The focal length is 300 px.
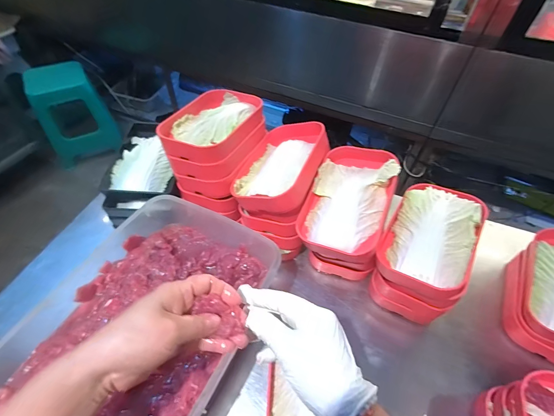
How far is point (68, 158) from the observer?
1.678 meters

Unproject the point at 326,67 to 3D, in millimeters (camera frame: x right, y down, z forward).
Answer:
(337, -951, 2022)

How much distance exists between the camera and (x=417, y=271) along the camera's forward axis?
43.0cm

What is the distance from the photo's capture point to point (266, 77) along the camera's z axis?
2088 mm

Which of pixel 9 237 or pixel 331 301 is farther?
pixel 9 237

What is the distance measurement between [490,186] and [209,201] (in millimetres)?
1325

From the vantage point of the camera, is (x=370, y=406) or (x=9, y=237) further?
(x=9, y=237)

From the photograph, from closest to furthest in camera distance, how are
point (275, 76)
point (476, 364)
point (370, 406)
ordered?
point (370, 406), point (476, 364), point (275, 76)

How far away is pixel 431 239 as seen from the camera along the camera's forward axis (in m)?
0.446

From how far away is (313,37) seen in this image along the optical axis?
187.8 centimetres

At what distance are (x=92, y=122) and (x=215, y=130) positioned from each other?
1.692 m

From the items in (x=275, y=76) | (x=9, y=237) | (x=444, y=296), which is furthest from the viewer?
(x=275, y=76)

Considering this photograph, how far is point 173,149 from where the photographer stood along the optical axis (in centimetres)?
47.3

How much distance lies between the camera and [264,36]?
1847 mm

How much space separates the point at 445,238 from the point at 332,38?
1806 mm

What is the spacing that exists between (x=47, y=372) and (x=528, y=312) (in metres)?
0.607

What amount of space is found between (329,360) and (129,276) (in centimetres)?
34.2

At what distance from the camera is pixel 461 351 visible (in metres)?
0.480

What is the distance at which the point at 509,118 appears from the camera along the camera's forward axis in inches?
56.17

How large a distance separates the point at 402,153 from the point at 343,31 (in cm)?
100.7

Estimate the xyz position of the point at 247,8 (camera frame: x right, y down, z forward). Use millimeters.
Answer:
(-171, -1133, 1692)

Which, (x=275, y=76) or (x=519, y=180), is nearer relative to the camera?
(x=519, y=180)

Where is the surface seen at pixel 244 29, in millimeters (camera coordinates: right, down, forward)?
(-196, -1070, 1788)
